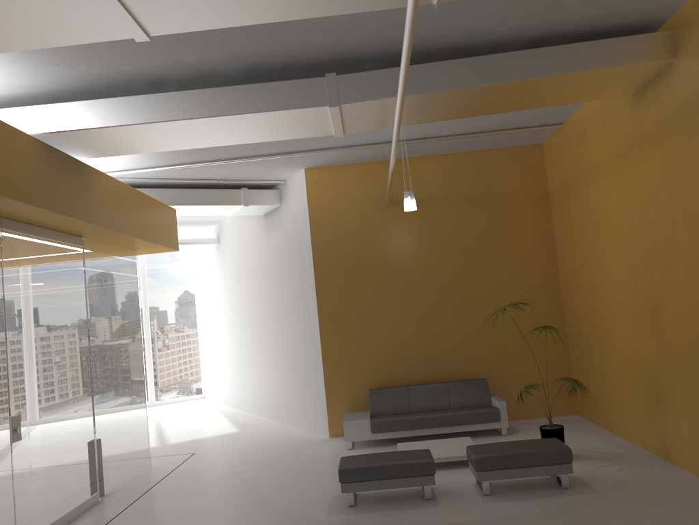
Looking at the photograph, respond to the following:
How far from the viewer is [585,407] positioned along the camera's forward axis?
937cm

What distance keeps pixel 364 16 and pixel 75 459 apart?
5772 millimetres

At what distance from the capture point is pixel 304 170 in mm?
10307

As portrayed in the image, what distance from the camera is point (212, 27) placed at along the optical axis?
429 cm

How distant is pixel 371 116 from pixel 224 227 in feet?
28.9

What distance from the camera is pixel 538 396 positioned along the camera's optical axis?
985cm

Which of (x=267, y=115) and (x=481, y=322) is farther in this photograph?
(x=481, y=322)

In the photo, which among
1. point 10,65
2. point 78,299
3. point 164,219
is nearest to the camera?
point 10,65

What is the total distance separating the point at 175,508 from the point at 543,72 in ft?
19.9

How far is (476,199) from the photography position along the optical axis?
10.1 meters

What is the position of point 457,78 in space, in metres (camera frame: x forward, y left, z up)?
(5.84, -1.04, 1.78)

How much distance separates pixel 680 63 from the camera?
5699mm

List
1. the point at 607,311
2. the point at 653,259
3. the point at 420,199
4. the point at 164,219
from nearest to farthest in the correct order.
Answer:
1. the point at 653,259
2. the point at 607,311
3. the point at 164,219
4. the point at 420,199

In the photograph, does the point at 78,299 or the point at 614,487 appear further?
the point at 78,299

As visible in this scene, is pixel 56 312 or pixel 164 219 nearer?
pixel 56 312

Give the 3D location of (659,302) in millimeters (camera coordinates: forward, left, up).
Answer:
(6614, -3382, -436)

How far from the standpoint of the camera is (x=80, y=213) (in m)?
6.66

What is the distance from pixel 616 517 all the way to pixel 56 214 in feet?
19.8

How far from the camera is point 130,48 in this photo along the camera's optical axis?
5.35 m

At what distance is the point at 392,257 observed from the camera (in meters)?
10.1

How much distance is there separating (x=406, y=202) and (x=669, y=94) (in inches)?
129

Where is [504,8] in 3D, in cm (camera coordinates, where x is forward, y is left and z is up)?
(528, -135, 221)

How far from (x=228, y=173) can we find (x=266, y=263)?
2.56 m
